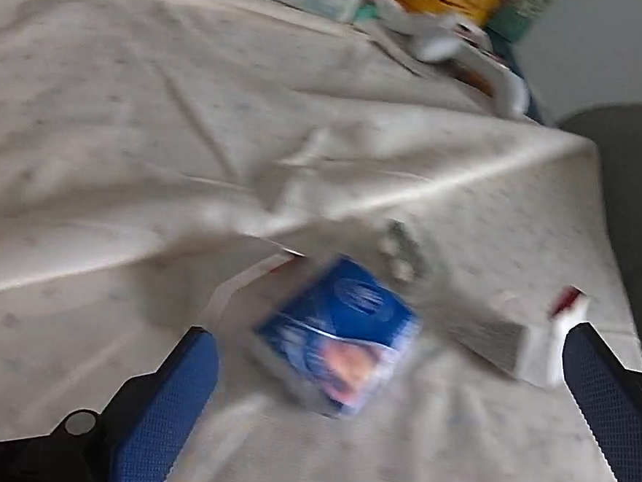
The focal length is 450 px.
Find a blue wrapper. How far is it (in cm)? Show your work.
Location: (342, 336)
Edges: (295, 297), (384, 381)
Span in the image = √((384 − 295)² + (381 − 297)²) = 122 px
True span ≈ 5.6 cm
Depth = focal length × true span ÷ span in the image = 450 × 5.6 ÷ 122 = 20.7 cm
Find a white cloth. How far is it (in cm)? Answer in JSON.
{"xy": [33, 168], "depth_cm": 18.2}
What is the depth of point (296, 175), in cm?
26.3
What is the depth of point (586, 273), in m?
0.37
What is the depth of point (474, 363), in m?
0.24
